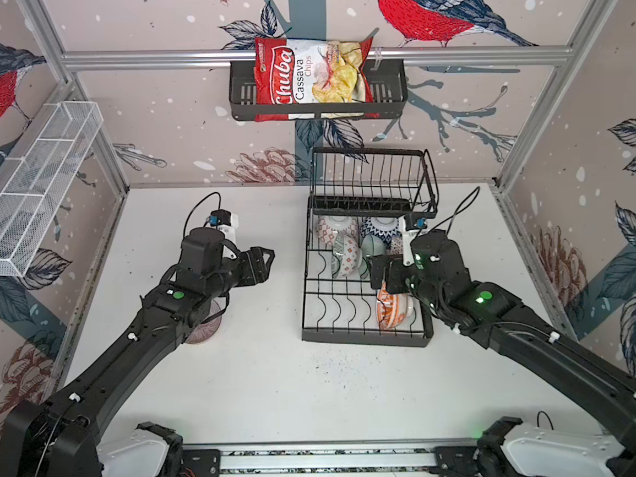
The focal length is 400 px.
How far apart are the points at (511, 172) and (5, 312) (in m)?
1.35
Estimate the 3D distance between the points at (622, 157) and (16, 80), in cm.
125.1
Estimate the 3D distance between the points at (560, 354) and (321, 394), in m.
0.49
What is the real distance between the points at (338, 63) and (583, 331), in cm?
84.4
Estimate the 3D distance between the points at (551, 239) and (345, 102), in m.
0.67
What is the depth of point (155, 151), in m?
1.19
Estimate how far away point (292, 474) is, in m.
0.76
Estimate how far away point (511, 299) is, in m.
0.56
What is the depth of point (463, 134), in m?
1.15
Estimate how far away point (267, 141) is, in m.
1.17
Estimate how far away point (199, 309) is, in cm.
59.9
